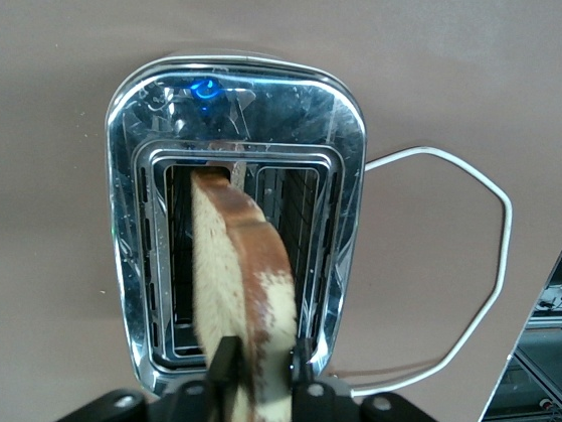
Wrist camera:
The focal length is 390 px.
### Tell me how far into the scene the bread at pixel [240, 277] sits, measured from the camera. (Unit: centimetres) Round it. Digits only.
16

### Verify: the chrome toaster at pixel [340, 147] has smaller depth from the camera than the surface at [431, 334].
yes

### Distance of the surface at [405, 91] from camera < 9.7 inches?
no

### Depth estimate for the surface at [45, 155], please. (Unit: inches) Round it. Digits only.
15

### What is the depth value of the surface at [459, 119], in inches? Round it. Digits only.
17

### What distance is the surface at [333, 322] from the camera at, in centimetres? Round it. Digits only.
29

